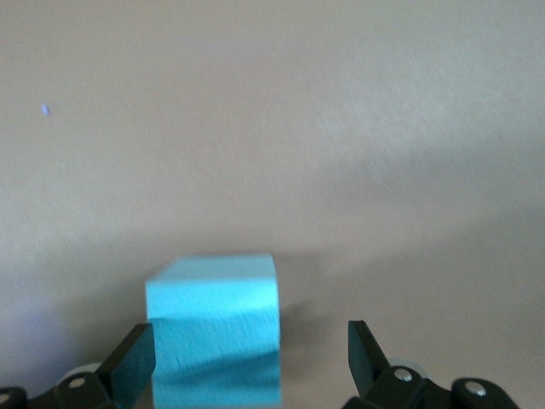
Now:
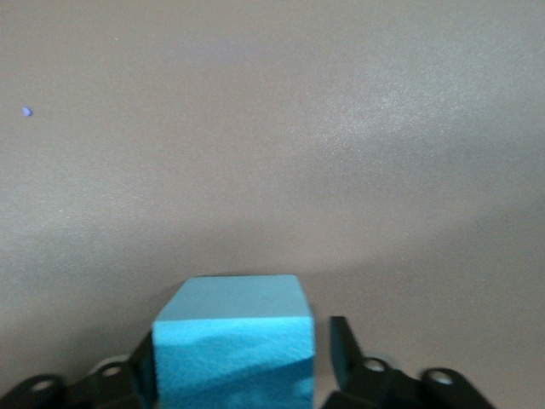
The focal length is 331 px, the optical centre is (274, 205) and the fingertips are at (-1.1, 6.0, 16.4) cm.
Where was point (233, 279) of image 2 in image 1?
[220, 259]
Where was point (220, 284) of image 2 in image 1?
[207, 263]
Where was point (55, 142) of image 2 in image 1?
[69, 138]
